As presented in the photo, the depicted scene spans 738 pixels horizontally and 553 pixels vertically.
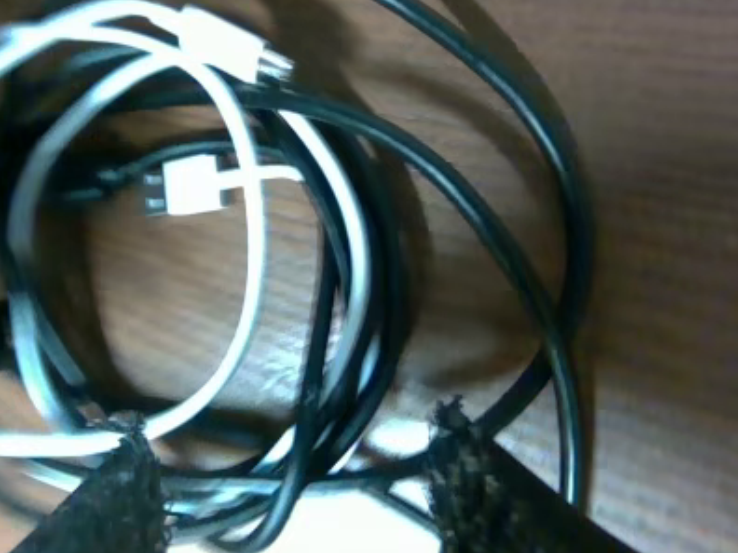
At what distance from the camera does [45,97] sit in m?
0.148

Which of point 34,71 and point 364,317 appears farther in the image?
point 34,71

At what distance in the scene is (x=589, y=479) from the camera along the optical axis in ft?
0.405

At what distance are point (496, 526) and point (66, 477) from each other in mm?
124

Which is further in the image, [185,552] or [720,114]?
[185,552]

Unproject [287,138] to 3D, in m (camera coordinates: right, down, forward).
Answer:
(-0.017, -0.029, 0.126)

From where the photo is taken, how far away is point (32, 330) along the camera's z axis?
14.7 cm

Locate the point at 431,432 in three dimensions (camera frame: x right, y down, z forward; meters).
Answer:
(0.012, 0.033, 0.131)

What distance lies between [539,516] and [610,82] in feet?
0.270

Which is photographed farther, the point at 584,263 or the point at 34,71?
the point at 34,71

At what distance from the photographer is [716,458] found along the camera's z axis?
0.384ft

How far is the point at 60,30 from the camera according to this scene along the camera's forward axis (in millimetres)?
130

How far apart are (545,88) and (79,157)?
0.116 metres

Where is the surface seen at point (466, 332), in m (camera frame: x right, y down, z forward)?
(0.019, 0.011, 0.128)

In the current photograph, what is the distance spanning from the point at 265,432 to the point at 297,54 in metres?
0.089

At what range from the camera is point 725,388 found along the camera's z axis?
0.116 meters

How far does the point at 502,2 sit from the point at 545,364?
0.233ft

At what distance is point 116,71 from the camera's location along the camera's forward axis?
0.137 meters

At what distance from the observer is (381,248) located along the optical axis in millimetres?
129

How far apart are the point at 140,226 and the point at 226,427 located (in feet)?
0.184

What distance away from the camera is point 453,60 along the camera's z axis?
126 mm
